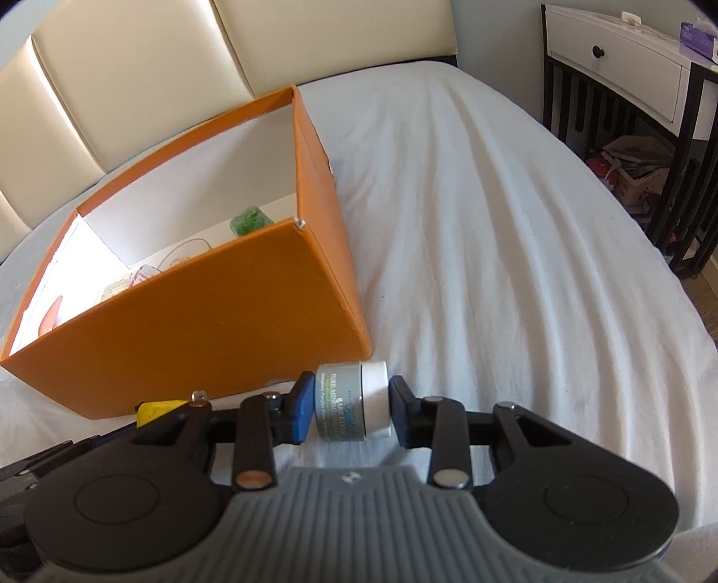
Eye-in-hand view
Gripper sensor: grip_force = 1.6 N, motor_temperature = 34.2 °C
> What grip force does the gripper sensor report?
The gripper sensor reports a grip force of 1.6 N.
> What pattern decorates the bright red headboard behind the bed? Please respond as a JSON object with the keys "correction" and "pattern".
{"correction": "The headboard is cream, not bright red.", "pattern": "Plain padded panels divided by seams"}
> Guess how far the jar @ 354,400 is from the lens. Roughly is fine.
Roughly 120 mm.
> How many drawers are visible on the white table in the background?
One drawer.
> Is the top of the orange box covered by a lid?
No, the top of the orange box is open.
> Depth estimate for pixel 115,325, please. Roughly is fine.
I'd say 131 mm.
